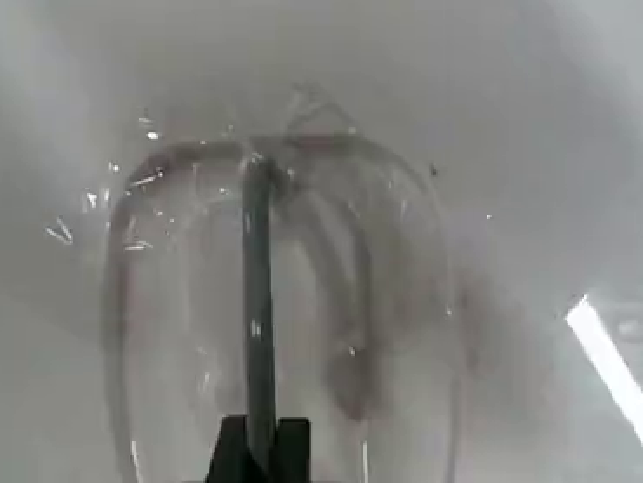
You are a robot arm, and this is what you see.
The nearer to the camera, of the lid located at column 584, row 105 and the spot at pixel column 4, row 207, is the lid located at column 584, row 105.
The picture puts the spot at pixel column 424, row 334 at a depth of 185 mm.
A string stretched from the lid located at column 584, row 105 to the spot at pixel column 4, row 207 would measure 163 mm.
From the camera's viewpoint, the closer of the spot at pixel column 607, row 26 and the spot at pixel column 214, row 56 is the spot at pixel column 607, row 26.
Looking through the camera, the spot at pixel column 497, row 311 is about 180 mm away.
